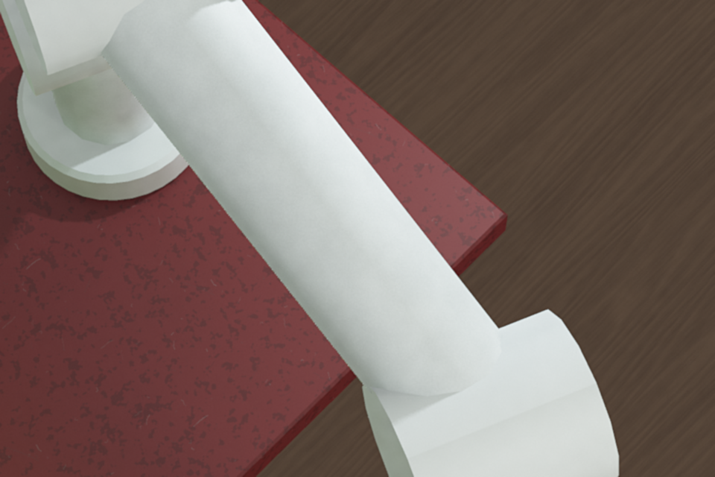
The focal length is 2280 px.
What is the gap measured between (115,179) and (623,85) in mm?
1187

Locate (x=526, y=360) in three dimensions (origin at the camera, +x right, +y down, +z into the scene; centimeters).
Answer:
(8.5, 6.1, 114.5)

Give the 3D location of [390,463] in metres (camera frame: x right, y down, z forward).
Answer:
(0.017, 0.117, 1.191)

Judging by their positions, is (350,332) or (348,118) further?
(348,118)

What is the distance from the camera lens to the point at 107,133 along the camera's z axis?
1475 millimetres

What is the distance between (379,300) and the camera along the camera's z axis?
113.1 cm

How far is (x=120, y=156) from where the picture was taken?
1.488 meters

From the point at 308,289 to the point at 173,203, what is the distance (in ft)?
1.279

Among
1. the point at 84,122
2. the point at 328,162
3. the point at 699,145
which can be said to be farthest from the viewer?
the point at 699,145

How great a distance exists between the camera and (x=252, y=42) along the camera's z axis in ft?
3.697

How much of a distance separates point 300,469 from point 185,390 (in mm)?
947

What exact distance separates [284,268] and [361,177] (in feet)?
0.195

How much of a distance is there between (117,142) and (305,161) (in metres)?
0.391

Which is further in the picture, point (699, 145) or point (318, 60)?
point (699, 145)

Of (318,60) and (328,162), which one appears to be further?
(318,60)

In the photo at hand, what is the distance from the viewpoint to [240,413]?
1456 millimetres

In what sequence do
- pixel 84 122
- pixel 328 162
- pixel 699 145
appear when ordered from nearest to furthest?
1. pixel 328 162
2. pixel 84 122
3. pixel 699 145

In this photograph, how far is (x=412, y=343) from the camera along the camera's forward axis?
113.4cm

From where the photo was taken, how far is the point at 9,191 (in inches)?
59.70

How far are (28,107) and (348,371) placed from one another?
0.896 feet

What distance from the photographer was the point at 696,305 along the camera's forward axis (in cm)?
246.8

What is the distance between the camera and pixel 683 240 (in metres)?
2.498

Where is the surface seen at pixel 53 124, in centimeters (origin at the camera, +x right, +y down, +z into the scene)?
(-19.9, -7.4, 149.7)
